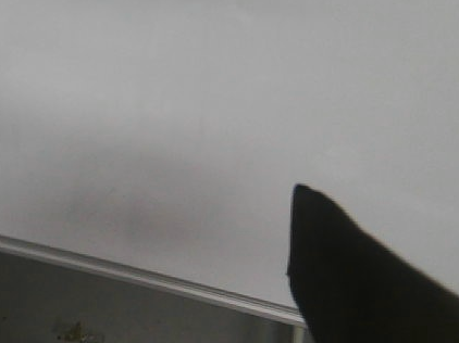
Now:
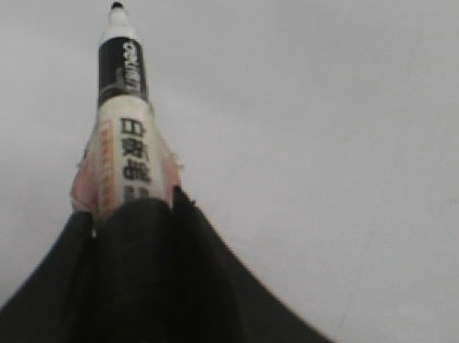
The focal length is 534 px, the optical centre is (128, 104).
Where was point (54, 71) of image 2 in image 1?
out of view
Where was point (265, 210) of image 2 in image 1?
[112, 33]
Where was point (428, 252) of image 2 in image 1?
[261, 45]
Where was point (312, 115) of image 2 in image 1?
out of view
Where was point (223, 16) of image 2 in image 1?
out of view
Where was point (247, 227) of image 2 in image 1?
[100, 55]
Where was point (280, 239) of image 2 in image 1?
[131, 61]
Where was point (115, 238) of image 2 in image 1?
on the gripper
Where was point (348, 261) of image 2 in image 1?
[195, 69]
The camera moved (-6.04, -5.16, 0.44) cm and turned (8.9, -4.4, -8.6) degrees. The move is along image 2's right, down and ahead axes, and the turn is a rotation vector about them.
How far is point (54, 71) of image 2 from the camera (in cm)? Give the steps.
Match in image 1: out of view, so can't triangulate
Estimated depth ≈ 31.0 cm
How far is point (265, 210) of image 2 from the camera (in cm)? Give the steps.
Match in image 1: (112, 33)
Lens distortion: small
Corrected for the turn = (112, 33) rotated by (-8.9, 4.4, 8.6) degrees = (157, 118)
Shift in x = 157 − 265 = -108 px
Pixels from centre = 157 − 128 = 29 px
Depth = (focal length × move right − pixels from centre × move ahead) / shift = (534 × (-6.04) − 29 × 0.44) / (-108) = (-3225.36 − 12.76) / (-108) = -3238.12 / (-108) = 30.0 cm
